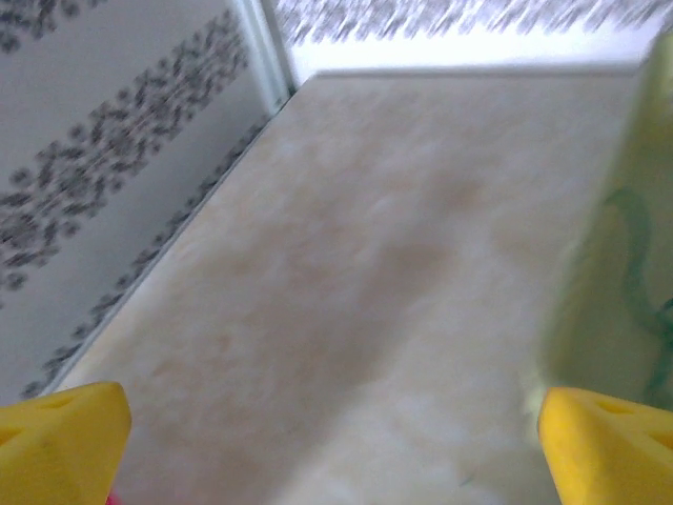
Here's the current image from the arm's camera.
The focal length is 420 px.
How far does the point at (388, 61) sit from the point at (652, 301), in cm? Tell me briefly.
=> ~39.0 centimeters
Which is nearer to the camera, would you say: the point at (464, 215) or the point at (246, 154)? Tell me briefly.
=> The point at (464, 215), it seems.
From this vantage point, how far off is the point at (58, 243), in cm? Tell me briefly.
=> Somewhere near 34.9 centimeters.
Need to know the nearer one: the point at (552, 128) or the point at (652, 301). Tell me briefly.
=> The point at (652, 301), by the look of it.
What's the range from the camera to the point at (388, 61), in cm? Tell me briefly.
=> Maybe 50.1 centimeters.
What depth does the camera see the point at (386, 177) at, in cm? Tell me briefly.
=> Estimated at 37.2 centimeters.
